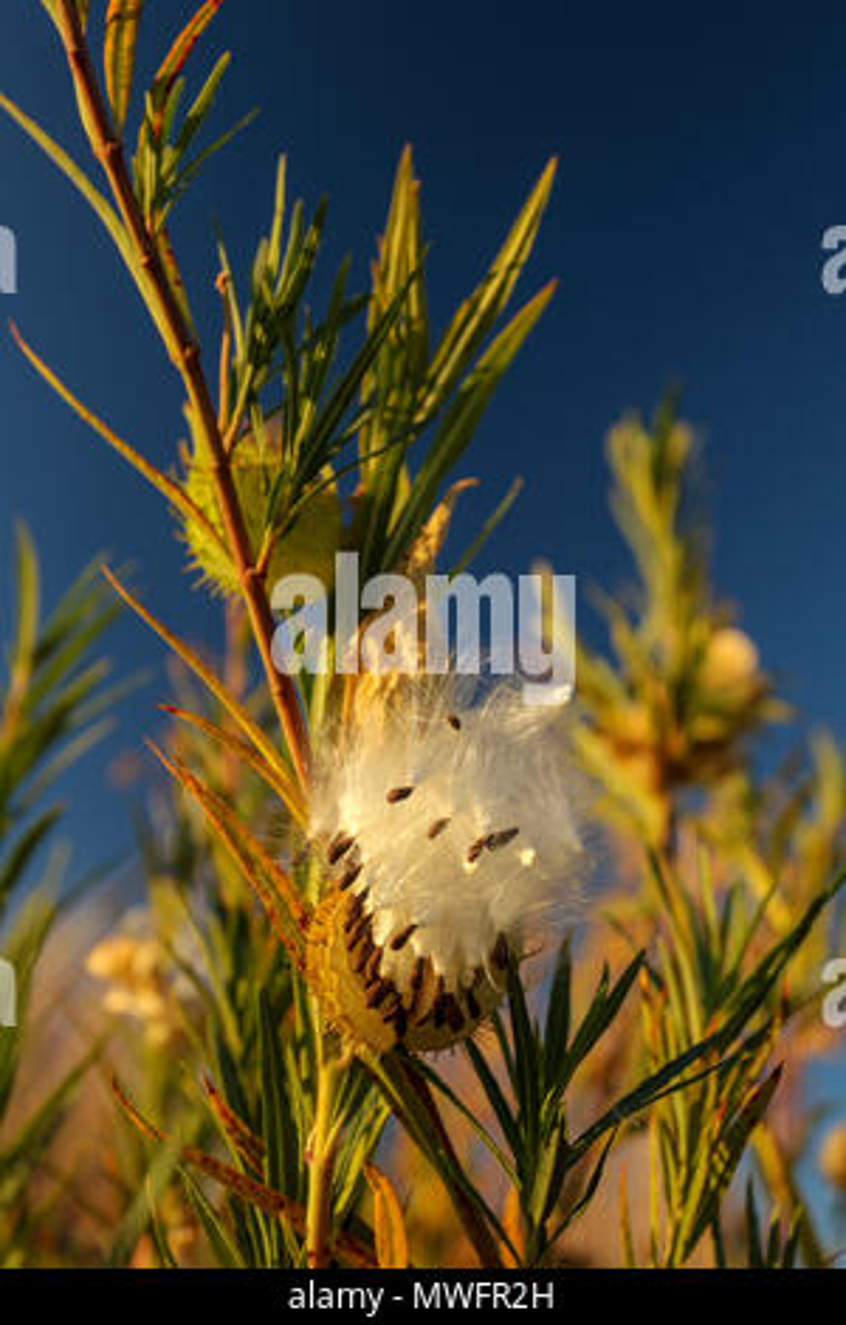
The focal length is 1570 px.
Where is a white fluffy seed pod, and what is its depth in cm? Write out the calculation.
Position in the image: (455, 824)
Opposite edges: (449, 678), (458, 993)
Size in pixels = √((458 - 449)² + (993 - 678)²) = 315 px
Actual size ≈ 6.3 cm
Distance from the camera = focal length · actual size / size in pixels = 1570 · 6.3 / 315 = 31.4 cm
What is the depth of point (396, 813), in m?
0.311
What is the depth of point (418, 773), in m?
0.315
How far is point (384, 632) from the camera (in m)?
0.329
